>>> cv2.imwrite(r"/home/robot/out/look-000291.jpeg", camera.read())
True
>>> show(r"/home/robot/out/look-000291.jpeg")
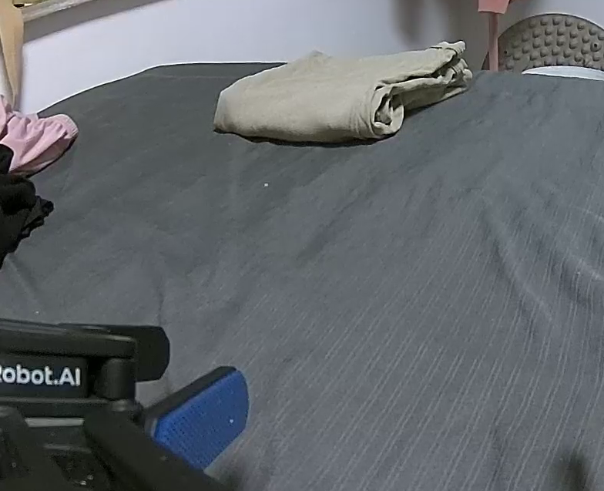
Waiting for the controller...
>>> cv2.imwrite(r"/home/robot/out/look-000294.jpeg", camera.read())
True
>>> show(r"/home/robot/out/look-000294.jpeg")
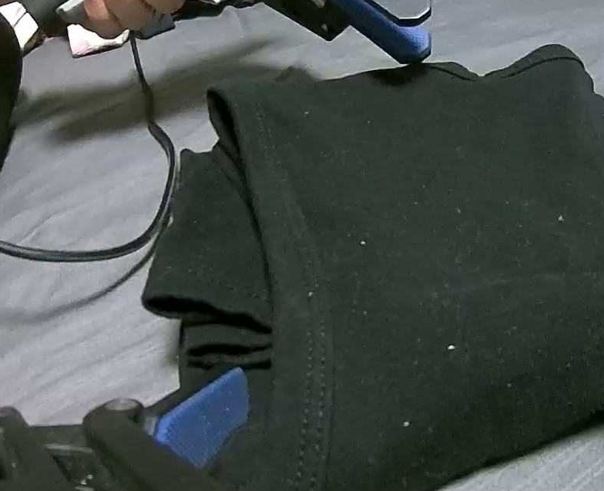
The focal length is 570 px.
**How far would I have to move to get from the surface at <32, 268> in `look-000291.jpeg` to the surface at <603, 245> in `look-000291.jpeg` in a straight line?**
Roughly 342 millimetres in a straight line.

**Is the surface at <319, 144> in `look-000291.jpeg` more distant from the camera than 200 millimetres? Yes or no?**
yes

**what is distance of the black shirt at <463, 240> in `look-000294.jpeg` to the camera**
About 132 millimetres from the camera.

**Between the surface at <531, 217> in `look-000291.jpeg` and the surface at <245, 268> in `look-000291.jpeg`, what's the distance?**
approx 153 millimetres

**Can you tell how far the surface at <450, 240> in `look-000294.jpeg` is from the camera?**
Approximately 132 millimetres.

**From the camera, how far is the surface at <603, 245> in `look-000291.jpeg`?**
250 millimetres.

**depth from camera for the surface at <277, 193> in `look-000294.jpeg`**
Roughly 142 millimetres.

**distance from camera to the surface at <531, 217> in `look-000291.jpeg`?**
Roughly 284 millimetres.

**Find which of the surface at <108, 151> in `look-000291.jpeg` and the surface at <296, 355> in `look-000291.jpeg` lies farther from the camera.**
The surface at <108, 151> in `look-000291.jpeg`, I'd say.

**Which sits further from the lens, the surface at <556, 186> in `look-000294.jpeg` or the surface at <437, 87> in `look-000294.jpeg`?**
My answer is the surface at <437, 87> in `look-000294.jpeg`.

